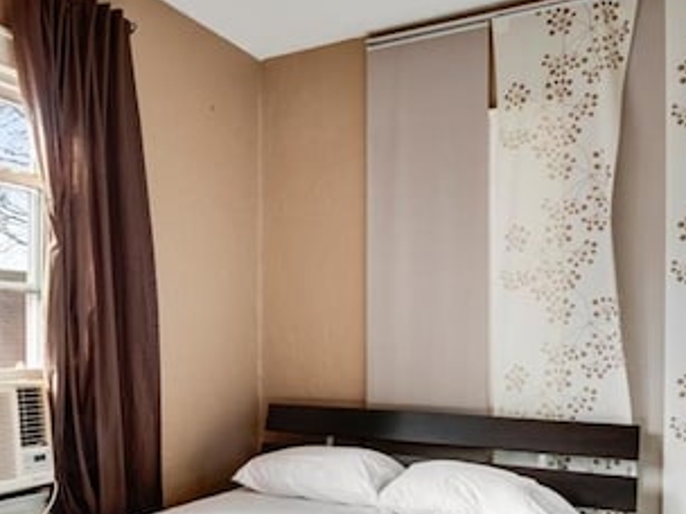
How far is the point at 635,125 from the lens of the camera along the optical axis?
3.13 m

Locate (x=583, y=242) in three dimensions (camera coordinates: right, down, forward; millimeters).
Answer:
(913, -46, 3102)

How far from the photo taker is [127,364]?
2687 mm

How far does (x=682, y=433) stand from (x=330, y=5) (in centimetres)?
218

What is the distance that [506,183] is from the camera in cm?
326

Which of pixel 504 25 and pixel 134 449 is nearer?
pixel 134 449

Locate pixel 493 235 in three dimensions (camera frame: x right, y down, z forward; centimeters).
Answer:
(61, -8, 327)

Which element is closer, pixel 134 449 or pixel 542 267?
pixel 134 449

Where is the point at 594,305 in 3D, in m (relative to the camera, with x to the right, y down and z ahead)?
(0.95, 0.20, 3.06)

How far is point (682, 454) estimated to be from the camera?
290 centimetres

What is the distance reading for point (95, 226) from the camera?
2581mm

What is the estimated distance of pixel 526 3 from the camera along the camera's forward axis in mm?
3320

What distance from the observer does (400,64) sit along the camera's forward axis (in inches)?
139

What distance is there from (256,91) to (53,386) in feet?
6.64

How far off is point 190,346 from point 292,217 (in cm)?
88

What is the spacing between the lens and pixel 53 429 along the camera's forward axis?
2.35 m

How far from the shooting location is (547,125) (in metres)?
3.21

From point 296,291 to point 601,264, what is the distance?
4.49 ft

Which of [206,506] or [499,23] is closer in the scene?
[206,506]

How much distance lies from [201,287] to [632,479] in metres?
1.88

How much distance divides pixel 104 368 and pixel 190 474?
89cm
